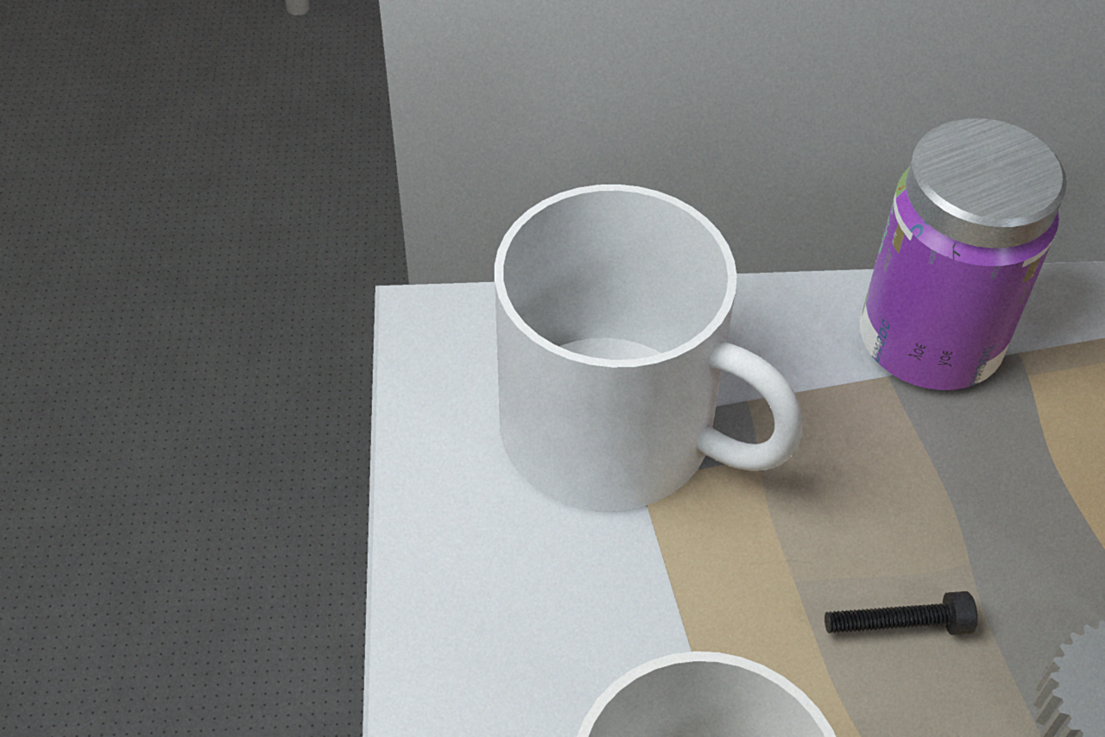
The depth of pixel column 684, row 654 is 42.5 cm.
From the lens, the bolt at column 945, row 614 is about 51.4 cm away.
For pixel column 217, row 40 versus the jar at column 962, row 252, closer to the camera is the jar at column 962, row 252.
